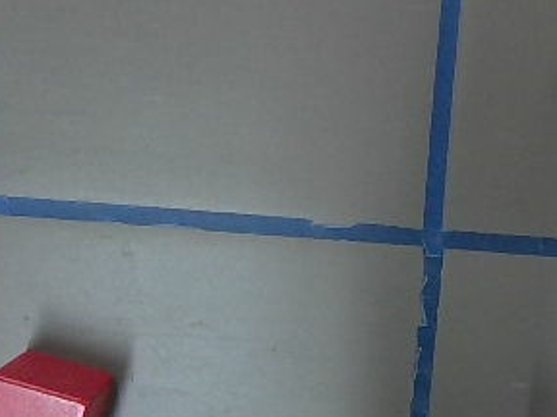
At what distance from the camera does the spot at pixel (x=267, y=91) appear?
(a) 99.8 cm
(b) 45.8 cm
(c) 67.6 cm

(b)

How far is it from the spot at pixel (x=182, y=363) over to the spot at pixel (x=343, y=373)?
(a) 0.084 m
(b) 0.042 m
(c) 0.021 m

(a)

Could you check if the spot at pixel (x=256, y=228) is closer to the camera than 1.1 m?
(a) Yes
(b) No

(a)

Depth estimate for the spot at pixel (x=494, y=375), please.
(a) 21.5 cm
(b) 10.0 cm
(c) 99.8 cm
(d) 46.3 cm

(d)

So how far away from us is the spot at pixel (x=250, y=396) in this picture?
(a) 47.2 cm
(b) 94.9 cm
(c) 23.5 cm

(a)

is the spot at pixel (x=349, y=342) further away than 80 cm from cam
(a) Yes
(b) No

(b)

